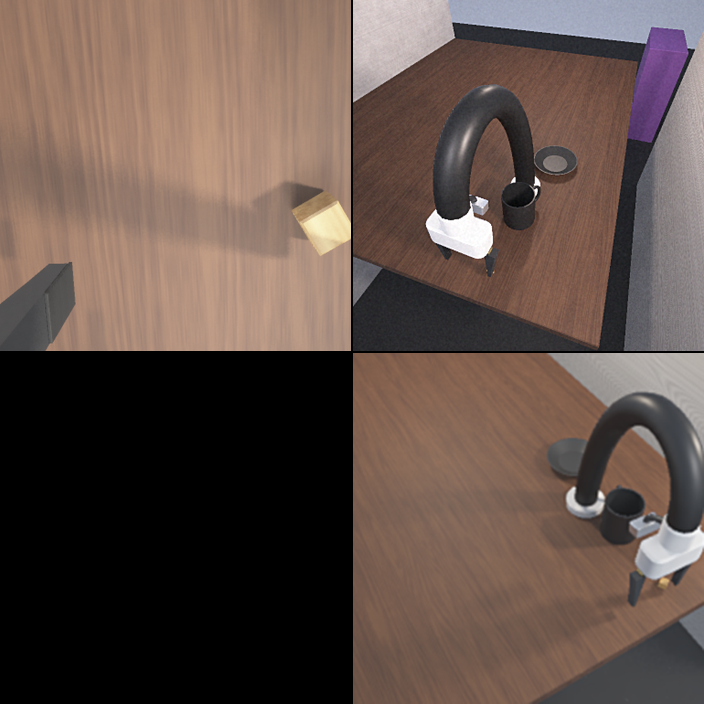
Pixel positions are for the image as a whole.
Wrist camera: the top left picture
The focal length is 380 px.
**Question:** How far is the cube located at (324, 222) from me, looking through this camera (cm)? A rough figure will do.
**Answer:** 14 cm

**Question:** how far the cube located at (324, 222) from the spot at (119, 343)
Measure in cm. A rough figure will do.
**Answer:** 11 cm

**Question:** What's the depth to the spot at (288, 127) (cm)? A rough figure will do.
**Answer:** 15 cm

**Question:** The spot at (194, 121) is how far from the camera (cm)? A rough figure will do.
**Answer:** 15 cm

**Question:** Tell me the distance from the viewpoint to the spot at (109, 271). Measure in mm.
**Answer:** 171 mm

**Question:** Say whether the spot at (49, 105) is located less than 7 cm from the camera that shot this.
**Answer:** nope

